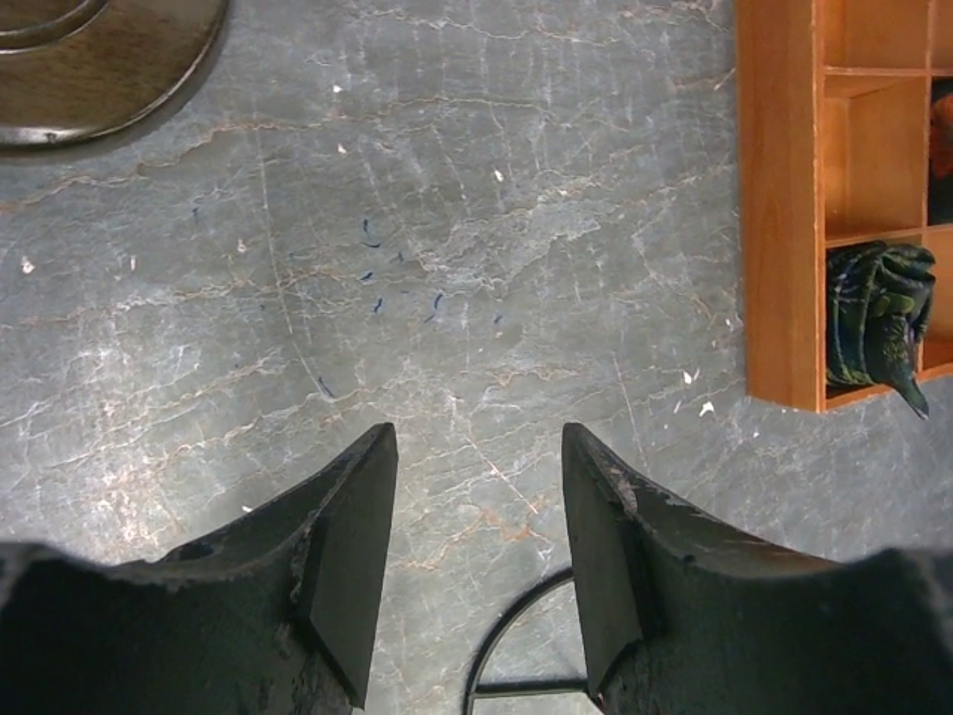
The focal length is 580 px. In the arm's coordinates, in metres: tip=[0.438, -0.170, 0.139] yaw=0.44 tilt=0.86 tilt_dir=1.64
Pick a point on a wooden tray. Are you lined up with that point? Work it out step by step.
Wooden tray: at (836, 73)
Going straight down, the gripper lands at: (373, 375)
Gap right in the image ≈ 0.221 m
Gap up in the image ≈ 0.143 m
Image right, in the arm's axes = (cos(yaw), sin(yaw)) = (cos(0.44), sin(0.44)) = (0.905, 0.426)
Image up, in the arm's axes = (-sin(yaw), cos(yaw)) = (-0.426, 0.905)
Move = gap right · image right + gap up · image up = 0.221 · (0.905, 0.426) + 0.143 · (-0.426, 0.905) = (0.139, 0.224) m
Target = tip + move = (0.438, -0.170) + (0.139, 0.224) = (0.577, 0.054) m
Length of the move = √(0.139² + 0.224²) = 0.264 m
Lined up (within 0.02 m)? 0.264 ≥ 0.02, so no
